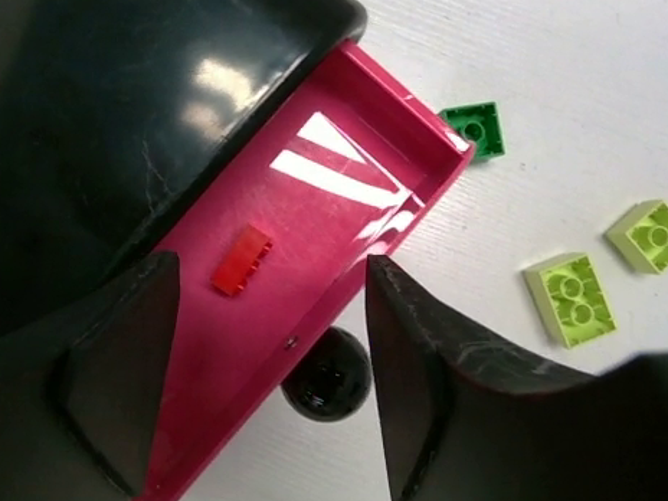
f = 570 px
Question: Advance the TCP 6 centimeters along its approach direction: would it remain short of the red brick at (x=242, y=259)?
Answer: No

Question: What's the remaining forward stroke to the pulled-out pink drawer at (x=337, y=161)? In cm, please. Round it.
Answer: The approach-axis offset between the TCP and the pulled-out pink drawer at (x=337, y=161) is 6 centimeters.

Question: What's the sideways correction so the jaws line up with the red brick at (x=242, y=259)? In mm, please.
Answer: The left-right offset of the red brick at (x=242, y=259) with respect to the end effector is 11 millimeters left.

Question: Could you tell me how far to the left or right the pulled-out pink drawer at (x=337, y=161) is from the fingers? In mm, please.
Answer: The lateral offset of the pulled-out pink drawer at (x=337, y=161) from the gripper fingertips is 22 millimeters right.

